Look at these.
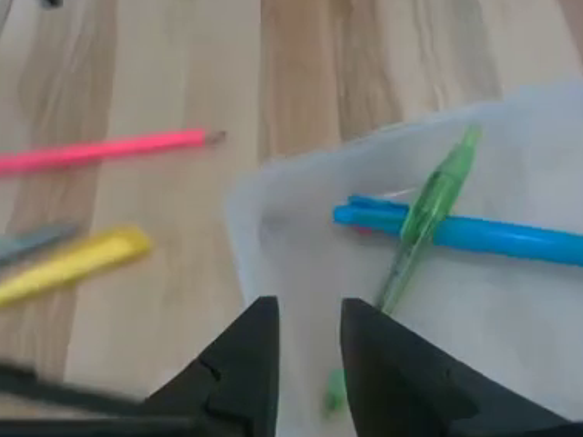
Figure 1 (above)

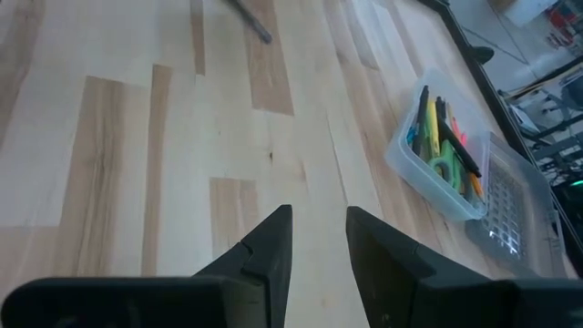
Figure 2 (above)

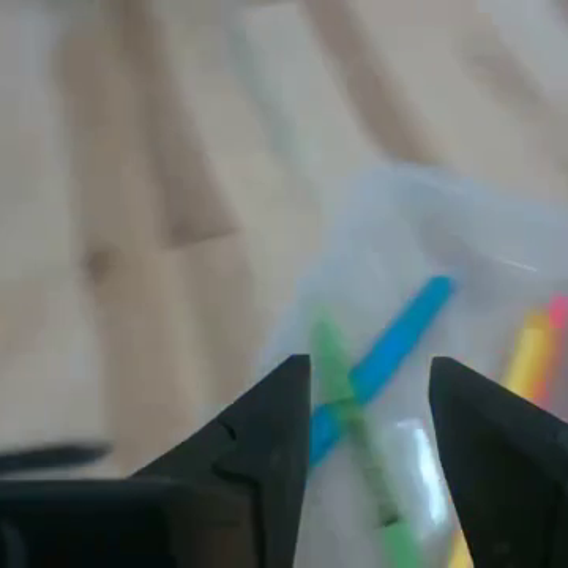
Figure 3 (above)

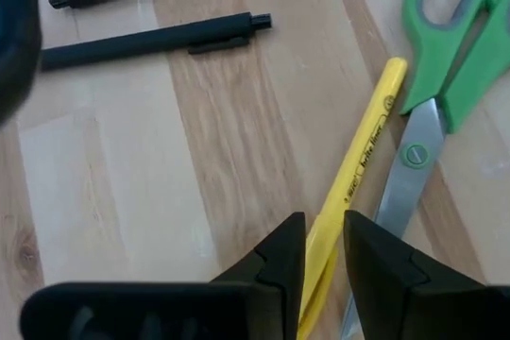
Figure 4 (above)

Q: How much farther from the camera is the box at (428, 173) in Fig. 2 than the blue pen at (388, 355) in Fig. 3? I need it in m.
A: 0.086 m
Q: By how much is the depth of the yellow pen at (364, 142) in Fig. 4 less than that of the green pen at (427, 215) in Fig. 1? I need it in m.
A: 0.088 m
